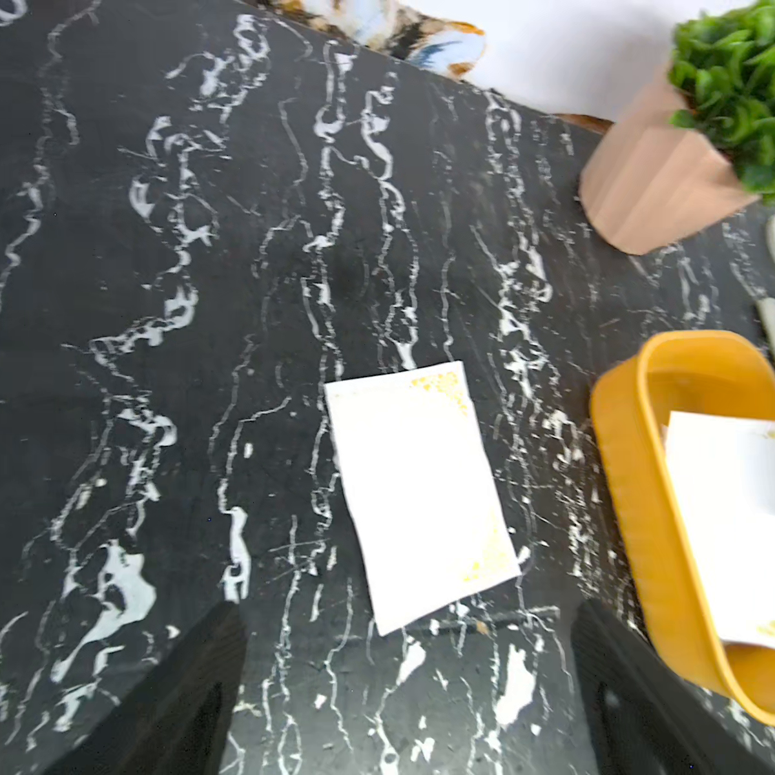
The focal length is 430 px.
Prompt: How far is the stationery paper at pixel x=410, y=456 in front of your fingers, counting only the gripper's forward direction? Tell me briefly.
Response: About 0.171 metres.

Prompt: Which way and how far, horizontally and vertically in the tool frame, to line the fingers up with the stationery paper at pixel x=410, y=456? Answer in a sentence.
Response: Go 0.001 metres left and 0.083 metres down.

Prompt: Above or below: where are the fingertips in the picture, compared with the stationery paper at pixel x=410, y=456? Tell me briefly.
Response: The fingertips appear below the stationery paper at pixel x=410, y=456 in the picture.

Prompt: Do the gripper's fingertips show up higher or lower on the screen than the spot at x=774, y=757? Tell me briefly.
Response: In the photo, the gripper's fingertips appear higher than the spot at x=774, y=757.

